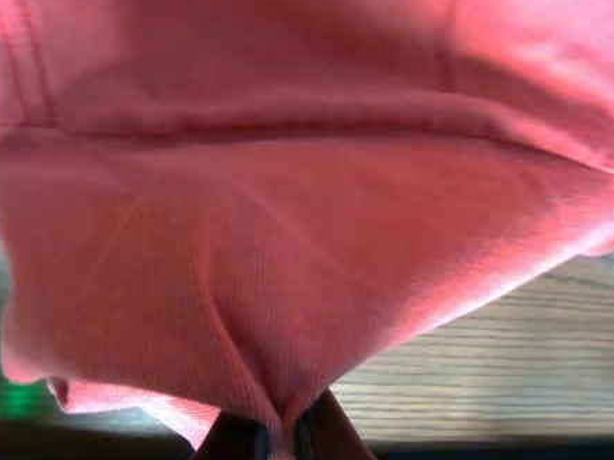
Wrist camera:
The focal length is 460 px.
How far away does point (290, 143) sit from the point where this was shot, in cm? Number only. 14.2
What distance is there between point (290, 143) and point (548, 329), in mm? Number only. 164
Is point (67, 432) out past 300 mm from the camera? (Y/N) N
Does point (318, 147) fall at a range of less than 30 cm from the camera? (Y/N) Y
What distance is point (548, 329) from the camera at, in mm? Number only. 224
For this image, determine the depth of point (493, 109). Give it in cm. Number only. 15.5
